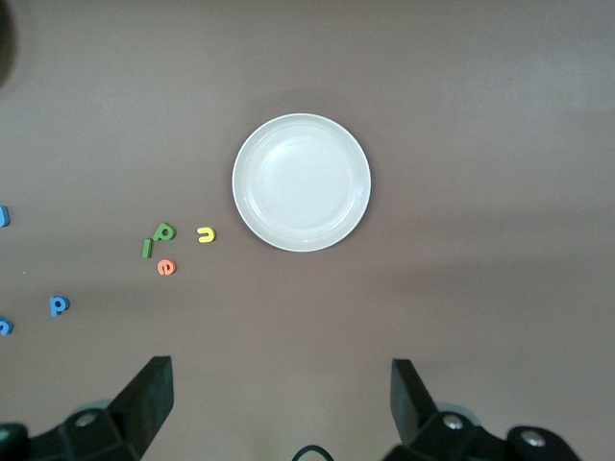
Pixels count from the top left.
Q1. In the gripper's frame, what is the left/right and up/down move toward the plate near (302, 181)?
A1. Move the gripper 3 mm to the right and 88 mm up.

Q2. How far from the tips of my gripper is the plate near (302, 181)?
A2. Estimated at 412 mm.

